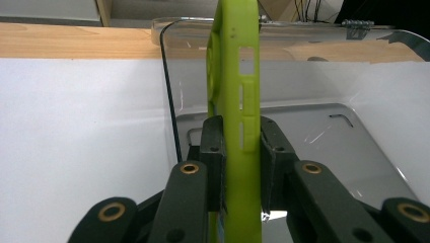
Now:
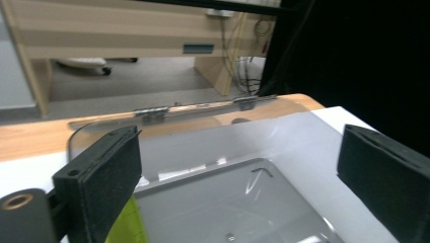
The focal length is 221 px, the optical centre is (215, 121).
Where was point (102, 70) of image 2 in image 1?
out of view
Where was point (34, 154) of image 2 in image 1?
[109, 58]
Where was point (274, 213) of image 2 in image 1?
[350, 165]
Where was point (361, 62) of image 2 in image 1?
out of view
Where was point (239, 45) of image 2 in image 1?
out of view
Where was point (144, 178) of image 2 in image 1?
hidden
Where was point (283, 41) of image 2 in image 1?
out of view
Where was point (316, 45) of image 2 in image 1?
out of view
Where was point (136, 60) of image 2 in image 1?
out of view
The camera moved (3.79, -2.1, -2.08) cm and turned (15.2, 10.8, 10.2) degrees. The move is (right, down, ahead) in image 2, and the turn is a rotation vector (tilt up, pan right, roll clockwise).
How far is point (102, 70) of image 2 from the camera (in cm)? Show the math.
Match in image 1: out of view, so can't triangulate
Depth by eye ~ 170.5 cm
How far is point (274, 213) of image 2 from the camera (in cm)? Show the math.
Match in image 1: (350, 165)
Lens distortion: small
Corrected for the turn = (350, 165) rotated by (-15.2, -10.8, -10.2) degrees = (316, 201)
Disparity in x = 316 - 274 = 42 px
Pixels from centre = 316 - 215 = 101 px
Depth = (focal length * move right - pixels from centre * move ahead) / disparity = (221 * 3.79 - 101 * (-2.08)) / 42 = (837.59 - (-210.08)) / 42 = 1047.67 / 42 = 24.9 cm
